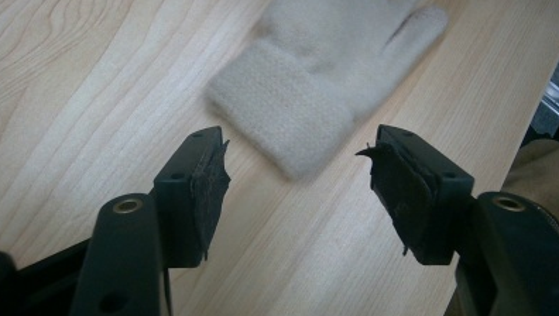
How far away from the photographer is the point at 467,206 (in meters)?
0.076

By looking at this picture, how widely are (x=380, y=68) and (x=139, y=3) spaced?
0.155 meters

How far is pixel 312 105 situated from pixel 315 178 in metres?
0.041

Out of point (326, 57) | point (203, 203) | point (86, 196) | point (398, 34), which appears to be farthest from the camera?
point (398, 34)

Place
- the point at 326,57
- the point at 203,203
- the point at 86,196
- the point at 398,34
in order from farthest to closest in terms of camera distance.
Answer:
1. the point at 398,34
2. the point at 326,57
3. the point at 86,196
4. the point at 203,203

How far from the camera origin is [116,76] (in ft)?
0.558

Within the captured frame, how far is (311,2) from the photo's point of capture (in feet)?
0.573

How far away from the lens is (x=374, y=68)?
7.54 inches

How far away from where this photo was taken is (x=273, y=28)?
168 millimetres

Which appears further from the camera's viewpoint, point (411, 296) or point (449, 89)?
point (449, 89)

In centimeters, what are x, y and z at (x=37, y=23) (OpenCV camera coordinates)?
(-13.8, -7.7, 17.1)

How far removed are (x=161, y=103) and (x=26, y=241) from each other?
0.303 feet

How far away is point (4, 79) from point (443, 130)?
0.841ft

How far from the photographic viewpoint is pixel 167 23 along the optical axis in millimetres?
184

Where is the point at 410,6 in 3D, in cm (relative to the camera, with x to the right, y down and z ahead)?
(9.1, -10.6, 21.2)

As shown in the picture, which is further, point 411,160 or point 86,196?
point 86,196

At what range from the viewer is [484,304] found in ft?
0.206

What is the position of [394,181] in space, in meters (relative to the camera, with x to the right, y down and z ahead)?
(0.036, 0.007, 0.096)

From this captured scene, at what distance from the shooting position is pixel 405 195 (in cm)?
8.9

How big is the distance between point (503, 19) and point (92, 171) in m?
0.302

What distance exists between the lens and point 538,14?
0.241 m

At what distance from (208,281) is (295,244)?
48 mm

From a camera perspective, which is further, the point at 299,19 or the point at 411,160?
the point at 299,19
